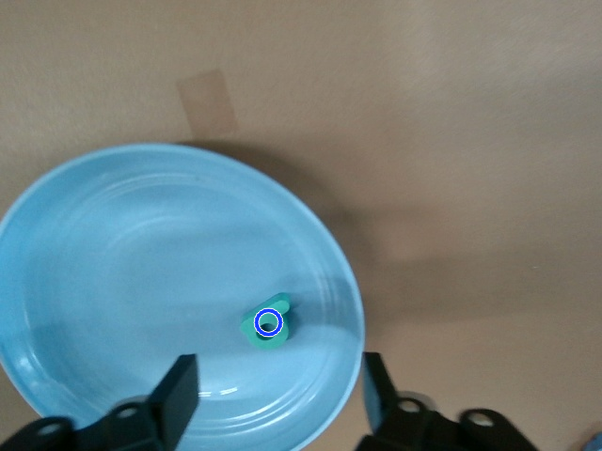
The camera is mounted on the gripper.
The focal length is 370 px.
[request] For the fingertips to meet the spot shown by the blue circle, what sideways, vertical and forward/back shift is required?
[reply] left by 0.9 cm / up by 0.8 cm / forward by 3.8 cm
